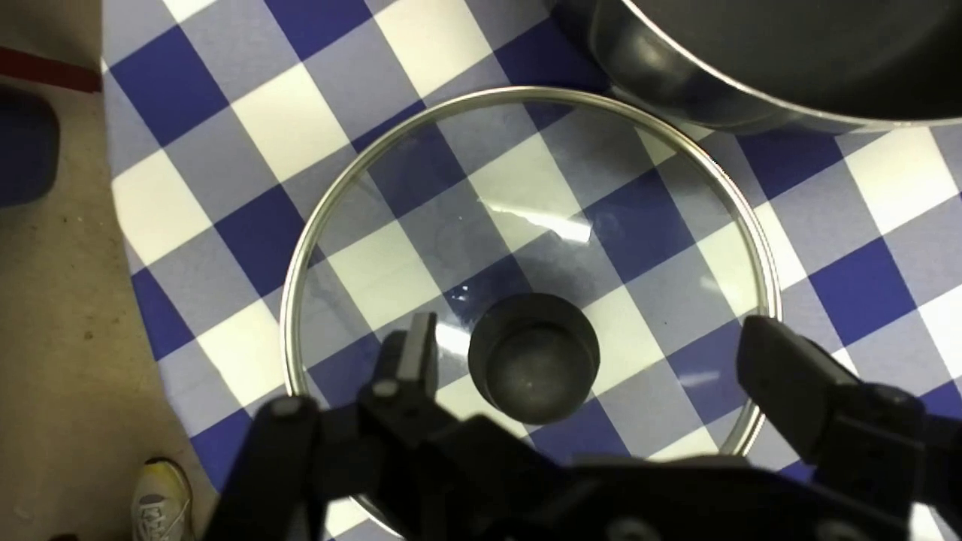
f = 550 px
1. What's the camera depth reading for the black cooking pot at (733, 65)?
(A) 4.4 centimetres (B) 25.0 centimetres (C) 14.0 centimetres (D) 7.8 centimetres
B
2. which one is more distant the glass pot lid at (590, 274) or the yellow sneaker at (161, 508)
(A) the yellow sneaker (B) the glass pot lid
A
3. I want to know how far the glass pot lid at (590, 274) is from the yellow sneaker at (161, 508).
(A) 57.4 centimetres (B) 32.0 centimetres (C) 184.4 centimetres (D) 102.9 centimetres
D
